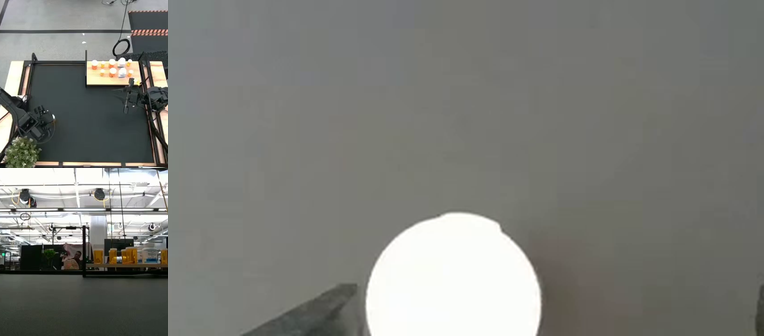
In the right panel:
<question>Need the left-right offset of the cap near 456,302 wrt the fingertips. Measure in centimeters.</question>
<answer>Left 2.3 cm</answer>
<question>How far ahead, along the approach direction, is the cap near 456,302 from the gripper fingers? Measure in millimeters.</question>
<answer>42 mm</answer>
